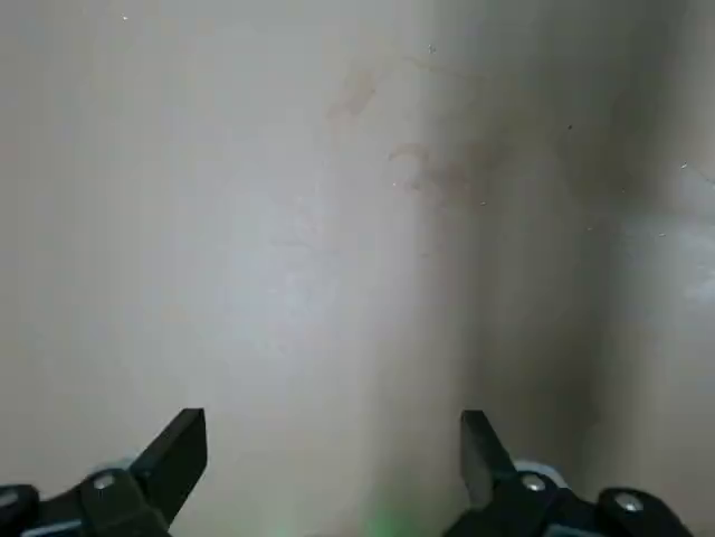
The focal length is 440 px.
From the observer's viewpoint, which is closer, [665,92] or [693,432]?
[665,92]

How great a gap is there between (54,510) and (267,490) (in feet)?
2.096

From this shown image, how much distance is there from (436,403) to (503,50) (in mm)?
461

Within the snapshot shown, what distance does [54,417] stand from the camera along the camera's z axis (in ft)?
2.114

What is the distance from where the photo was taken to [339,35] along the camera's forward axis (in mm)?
501

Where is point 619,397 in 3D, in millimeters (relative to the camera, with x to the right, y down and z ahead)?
(366, 173, 605)

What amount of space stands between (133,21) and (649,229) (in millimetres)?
678

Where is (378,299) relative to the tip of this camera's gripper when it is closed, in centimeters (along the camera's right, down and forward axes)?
(3.3, -1.8, 42.5)

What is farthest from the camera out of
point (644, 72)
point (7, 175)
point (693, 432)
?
point (693, 432)

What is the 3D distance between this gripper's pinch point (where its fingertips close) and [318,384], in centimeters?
47.4

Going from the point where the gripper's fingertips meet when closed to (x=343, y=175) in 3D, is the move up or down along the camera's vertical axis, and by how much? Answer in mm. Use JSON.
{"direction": "up", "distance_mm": 175}

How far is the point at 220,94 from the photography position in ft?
1.712

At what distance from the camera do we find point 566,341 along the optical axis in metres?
0.587

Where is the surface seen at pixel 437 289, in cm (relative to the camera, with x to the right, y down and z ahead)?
(10.3, 1.9, 57.5)

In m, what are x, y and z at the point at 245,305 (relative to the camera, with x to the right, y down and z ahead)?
(-0.155, 0.042, 0.590)

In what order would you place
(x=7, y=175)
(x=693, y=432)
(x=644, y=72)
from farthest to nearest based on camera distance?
(x=693, y=432) > (x=7, y=175) > (x=644, y=72)

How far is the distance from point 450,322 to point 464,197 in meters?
0.167

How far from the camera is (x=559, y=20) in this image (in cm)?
48.9

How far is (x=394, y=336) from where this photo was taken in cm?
59.3

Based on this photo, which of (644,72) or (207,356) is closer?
(644,72)

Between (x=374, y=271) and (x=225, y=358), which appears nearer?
(x=374, y=271)

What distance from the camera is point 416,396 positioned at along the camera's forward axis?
2.019 feet

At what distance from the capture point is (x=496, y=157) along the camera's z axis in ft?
1.736

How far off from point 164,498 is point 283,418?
1.774 ft

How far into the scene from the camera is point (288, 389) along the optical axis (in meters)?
0.620

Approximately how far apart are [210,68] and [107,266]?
0.293m

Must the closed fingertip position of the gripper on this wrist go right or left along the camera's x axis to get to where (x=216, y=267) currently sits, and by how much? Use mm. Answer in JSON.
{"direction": "left", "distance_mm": 183}
